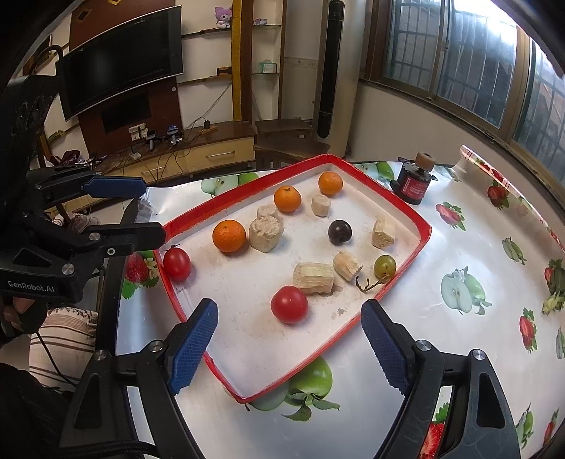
Operator: Compute the depth of the pale cylindrical sugarcane chunk @ [348, 267] in camera coordinates. (in m) No need to be exact. Format: JSON
Robot: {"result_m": 0.21}
Operator: Quick check: width of the pale cylindrical sugarcane chunk @ [348, 267]? (in m) No need to be exact. Format: JSON
Robot: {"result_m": 0.03}
